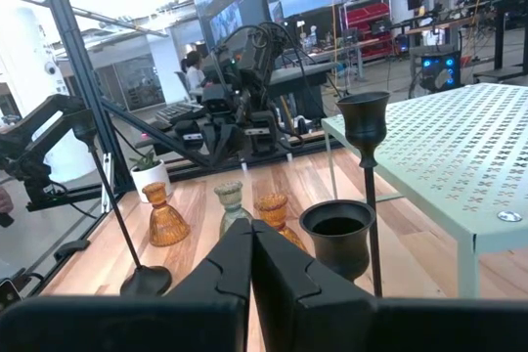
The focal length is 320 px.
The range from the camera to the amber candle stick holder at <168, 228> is 49.8 centimetres.
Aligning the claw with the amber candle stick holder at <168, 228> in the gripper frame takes 9.2 centimetres left and 19.2 centimetres down.
